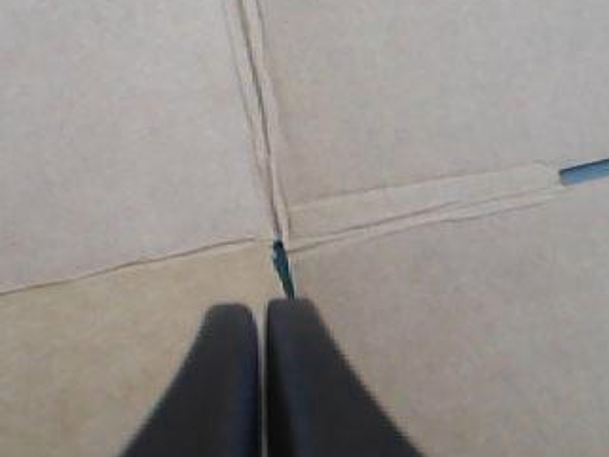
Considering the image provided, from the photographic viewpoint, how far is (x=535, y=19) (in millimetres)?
194

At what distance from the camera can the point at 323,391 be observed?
94mm

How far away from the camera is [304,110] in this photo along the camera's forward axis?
7.66 inches

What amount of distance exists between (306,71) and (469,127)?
0.036m

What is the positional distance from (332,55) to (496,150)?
39 mm

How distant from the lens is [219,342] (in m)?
0.104

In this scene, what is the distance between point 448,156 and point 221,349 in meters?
0.100

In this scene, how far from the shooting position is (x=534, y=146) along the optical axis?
0.623ft

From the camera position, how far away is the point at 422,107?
193 mm

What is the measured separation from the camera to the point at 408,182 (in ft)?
0.622

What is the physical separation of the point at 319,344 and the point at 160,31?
11.3 cm

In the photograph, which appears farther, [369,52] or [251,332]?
[369,52]

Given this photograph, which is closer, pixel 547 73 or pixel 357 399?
pixel 357 399

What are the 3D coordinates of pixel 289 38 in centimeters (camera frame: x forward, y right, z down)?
(19.8, -0.3, -4.1)

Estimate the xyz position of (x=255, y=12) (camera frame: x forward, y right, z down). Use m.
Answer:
(0.198, -0.011, -0.047)

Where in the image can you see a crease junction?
(277, 232)

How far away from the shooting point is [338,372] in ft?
0.324
